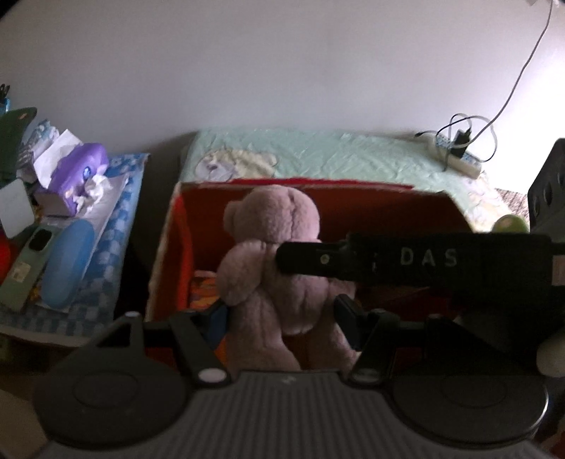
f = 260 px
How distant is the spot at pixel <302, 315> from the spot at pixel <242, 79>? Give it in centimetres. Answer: 52.5 cm.
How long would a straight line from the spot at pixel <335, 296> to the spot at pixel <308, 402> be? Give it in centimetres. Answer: 8.9 cm.
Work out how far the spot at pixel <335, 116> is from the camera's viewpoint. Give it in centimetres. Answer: 58.1 cm.
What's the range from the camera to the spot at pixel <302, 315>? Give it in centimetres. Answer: 12.7 cm.
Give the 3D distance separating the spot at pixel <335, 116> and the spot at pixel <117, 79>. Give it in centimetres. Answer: 52.2 cm.
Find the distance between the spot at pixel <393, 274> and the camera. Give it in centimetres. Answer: 9.1 cm.
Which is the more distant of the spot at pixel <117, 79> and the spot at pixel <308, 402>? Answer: The spot at pixel <117, 79>.
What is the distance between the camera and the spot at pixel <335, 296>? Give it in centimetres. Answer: 13.7 cm.
